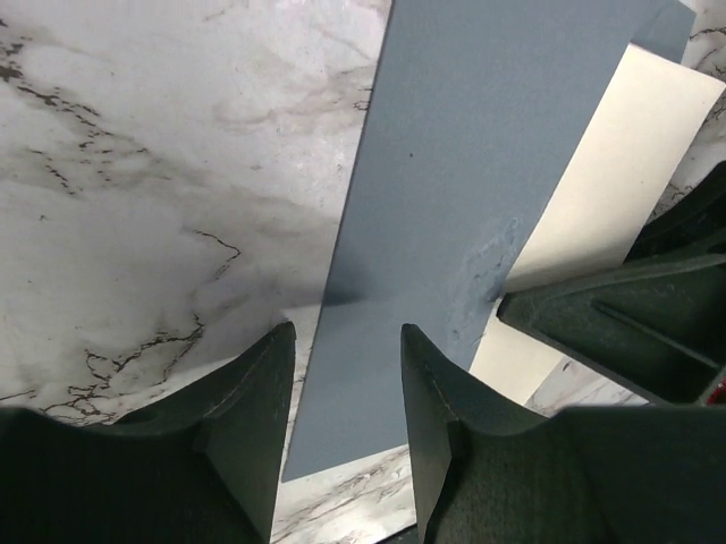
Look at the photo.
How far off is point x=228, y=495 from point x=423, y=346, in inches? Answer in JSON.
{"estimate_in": 2.5}
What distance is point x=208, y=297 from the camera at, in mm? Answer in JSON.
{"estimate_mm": 128}
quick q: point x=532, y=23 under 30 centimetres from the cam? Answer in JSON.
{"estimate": true}
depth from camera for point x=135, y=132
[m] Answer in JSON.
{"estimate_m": 0.095}
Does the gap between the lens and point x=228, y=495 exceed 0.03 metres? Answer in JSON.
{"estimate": true}
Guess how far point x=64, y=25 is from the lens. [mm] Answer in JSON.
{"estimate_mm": 80}
